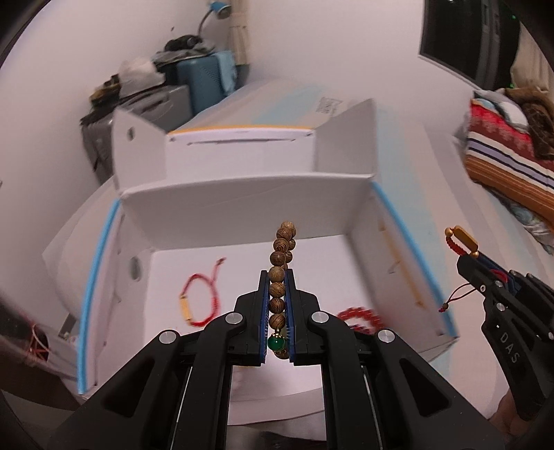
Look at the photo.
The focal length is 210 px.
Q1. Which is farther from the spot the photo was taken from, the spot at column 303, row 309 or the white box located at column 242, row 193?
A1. That would be the white box located at column 242, row 193.

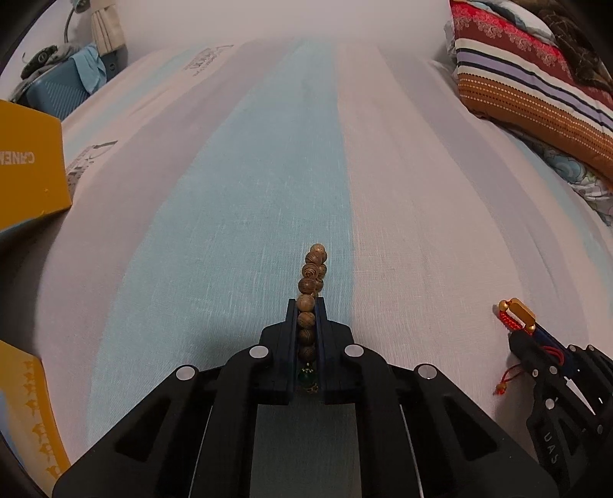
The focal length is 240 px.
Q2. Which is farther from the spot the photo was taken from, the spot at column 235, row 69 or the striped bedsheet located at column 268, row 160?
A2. That would be the spot at column 235, row 69.

